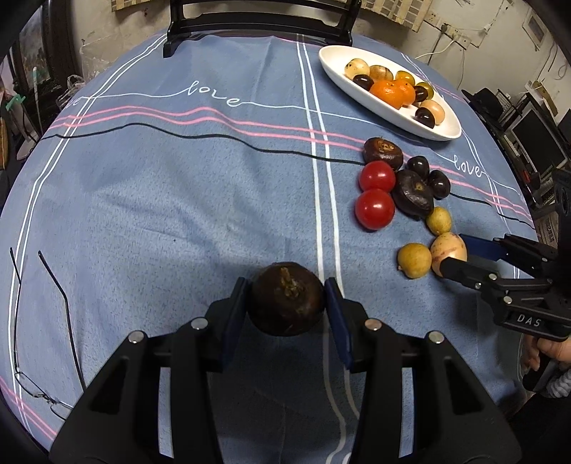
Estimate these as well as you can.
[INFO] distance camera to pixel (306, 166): 18 cm.
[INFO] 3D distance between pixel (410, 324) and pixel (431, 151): 22 cm.
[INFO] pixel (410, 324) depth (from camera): 13 cm.
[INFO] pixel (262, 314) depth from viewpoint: 10 cm.
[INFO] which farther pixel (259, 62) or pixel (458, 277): Pixel (259, 62).
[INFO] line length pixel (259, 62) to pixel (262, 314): 32 cm.
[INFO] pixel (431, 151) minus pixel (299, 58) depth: -6 cm.
